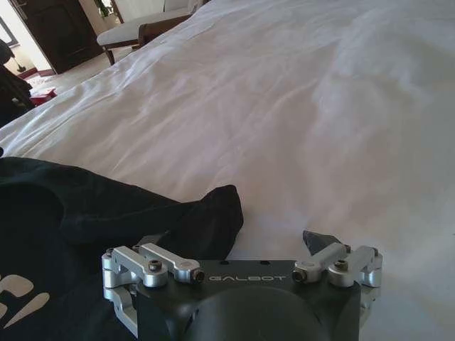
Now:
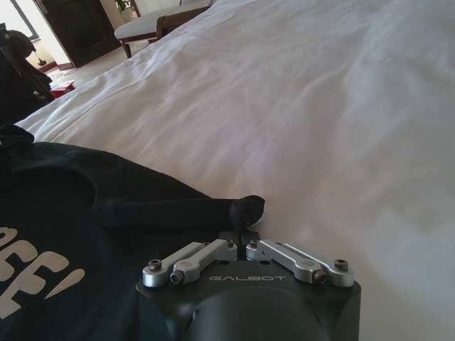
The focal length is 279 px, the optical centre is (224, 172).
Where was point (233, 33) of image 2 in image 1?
[211, 44]
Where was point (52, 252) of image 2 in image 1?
[16, 275]
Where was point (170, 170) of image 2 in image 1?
[142, 185]
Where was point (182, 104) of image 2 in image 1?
[157, 117]
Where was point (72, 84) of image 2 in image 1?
[53, 91]
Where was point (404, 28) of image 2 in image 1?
[371, 43]
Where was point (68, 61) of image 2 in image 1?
[49, 67]
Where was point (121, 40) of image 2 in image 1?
[104, 46]
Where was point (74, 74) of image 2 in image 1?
[55, 81]
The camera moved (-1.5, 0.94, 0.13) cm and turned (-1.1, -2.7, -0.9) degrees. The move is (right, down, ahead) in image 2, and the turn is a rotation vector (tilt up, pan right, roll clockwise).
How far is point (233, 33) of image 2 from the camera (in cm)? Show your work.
In image 1: (211, 44)
Lens distortion: small
Corrected for the turn = (211, 44) rotated by (1.1, 2.7, 0.9) degrees = (226, 37)
Disparity in x = 226 - 233 = -7 px, too small to triangulate
Estimated depth ≈ 61.8 cm
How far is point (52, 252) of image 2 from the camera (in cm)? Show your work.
In image 1: (16, 275)
Lens distortion: small
Corrected for the turn = (16, 275) rotated by (1.1, 2.7, 0.9) degrees = (36, 263)
Disparity in x = 36 - 52 = -16 px
Pixels from centre = 36 - 224 = -188 px
Depth = (focal length * move right - pixels from centre * move ahead) / disparity = (279 * (-1.5) - (-188) * 0.13) / (-16) = (-418.5 - (-24.44)) / (-16) = -394.06 / (-16) = 24.6 cm
